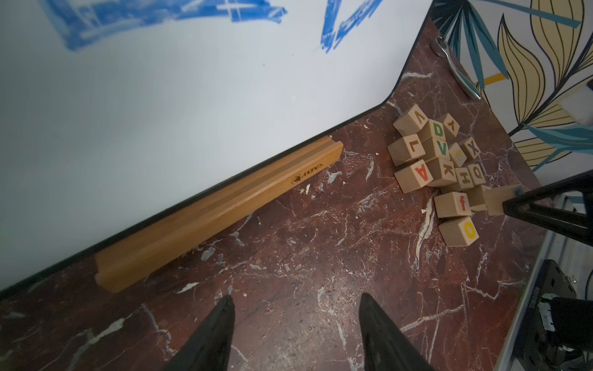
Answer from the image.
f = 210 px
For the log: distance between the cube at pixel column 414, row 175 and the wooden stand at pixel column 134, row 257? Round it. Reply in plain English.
Just about 0.29 m.

